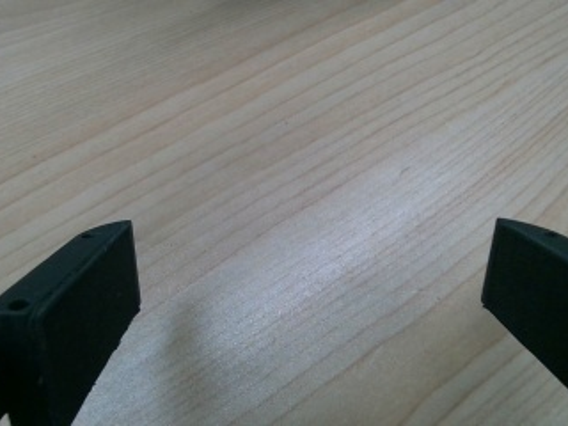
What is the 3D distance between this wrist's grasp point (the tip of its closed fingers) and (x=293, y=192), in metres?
0.047

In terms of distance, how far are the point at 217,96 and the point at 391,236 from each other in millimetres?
103

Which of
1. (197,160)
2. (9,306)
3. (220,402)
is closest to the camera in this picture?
(9,306)

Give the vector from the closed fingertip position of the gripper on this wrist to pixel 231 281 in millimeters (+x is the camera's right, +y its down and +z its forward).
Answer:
(-24, 17, 27)

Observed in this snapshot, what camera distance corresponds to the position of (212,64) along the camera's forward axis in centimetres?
19.2

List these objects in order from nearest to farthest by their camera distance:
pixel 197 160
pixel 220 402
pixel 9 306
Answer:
pixel 9 306 < pixel 220 402 < pixel 197 160

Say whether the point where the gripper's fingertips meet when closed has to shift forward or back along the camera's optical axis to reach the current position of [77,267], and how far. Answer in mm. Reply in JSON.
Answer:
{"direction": "back", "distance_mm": 44}

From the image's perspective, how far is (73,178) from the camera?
0.162 metres

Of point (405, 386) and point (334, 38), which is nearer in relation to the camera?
point (405, 386)

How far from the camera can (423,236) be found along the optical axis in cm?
14.9

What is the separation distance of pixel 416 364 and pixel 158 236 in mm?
103

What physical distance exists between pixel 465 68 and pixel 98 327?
191mm

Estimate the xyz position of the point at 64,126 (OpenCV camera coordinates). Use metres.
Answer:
(-0.103, -0.040, 0.175)

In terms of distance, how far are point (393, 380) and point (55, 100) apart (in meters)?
0.192

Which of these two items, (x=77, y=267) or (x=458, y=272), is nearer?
(x=77, y=267)

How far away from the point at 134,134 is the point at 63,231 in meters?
0.053

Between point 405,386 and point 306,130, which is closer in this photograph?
point 405,386

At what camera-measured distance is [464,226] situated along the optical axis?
0.150 meters

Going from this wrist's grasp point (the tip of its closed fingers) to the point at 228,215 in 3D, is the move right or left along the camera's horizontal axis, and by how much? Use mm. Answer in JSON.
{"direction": "left", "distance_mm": 27}

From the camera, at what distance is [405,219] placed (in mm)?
152

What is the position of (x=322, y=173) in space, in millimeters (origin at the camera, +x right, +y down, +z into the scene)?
(16, -17, 162)

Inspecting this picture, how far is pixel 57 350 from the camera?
0.202 ft

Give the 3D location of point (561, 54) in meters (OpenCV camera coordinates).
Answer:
(0.133, -0.076, 0.190)

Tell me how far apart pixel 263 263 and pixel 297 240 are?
1.6 cm

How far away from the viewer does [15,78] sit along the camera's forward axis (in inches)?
7.50

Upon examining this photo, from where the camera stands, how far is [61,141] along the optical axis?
6.76 inches

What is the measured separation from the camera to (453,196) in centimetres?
15.7
